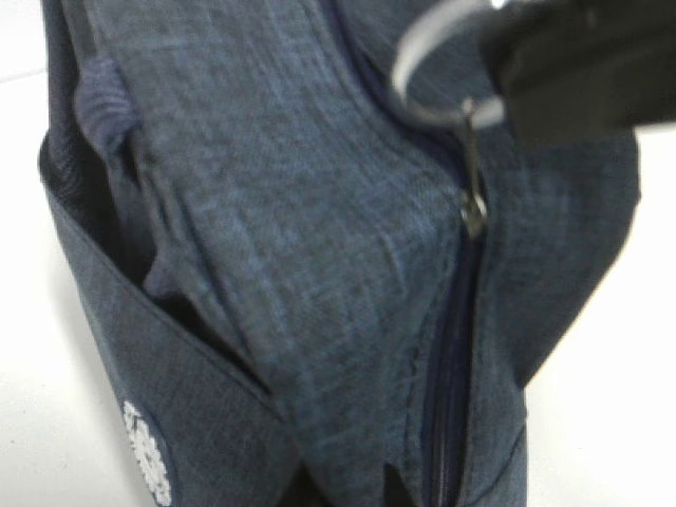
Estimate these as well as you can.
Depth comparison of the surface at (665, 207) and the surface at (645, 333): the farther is the surface at (665, 207).
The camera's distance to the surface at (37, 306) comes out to 11 in.
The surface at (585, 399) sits 11 in from the camera.
